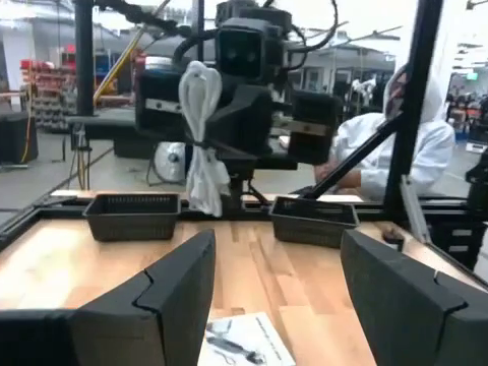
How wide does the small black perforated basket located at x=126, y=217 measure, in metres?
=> 0.144 metres
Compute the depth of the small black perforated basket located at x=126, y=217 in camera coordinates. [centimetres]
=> 53.8 centimetres
